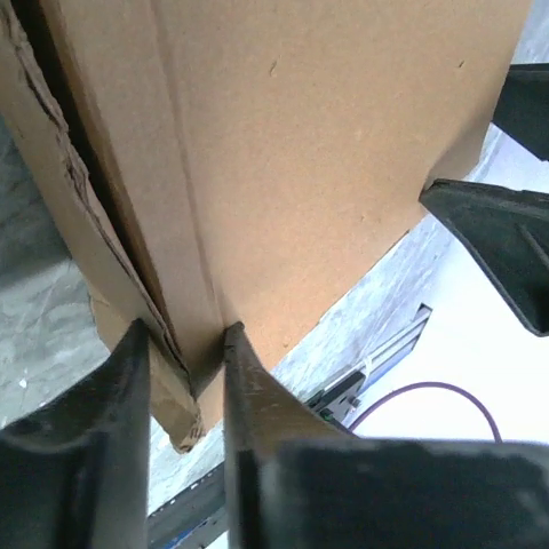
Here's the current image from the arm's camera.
Operator: How should I move, left or right, to get my gripper in line with the cardboard @ x=277, y=113?
Robot: right
Operator: Along the approach direction, how far must the gripper still advance to reach the cardboard @ x=277, y=113 (inches)?
Robot: 0.6
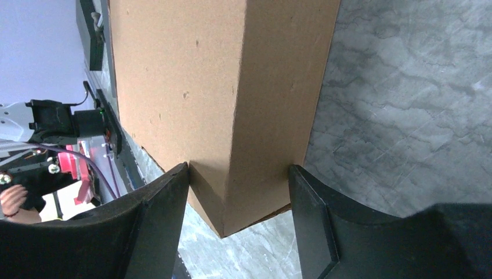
Operator: Along the approach direction, how far must the gripper still advance to reach the cardboard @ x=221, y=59 (inches)?
Robot: 0.5
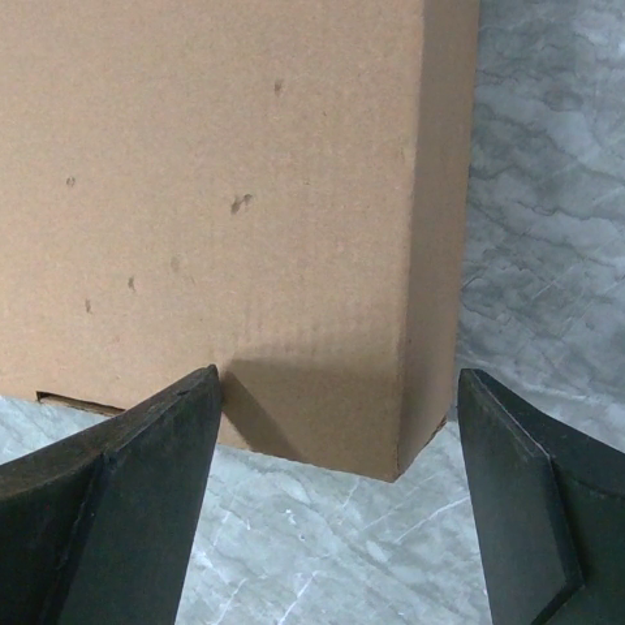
Operator: Along the approach direction, how far must the gripper still advance to reach the cardboard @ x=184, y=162 (inches)?
Robot: 1.6
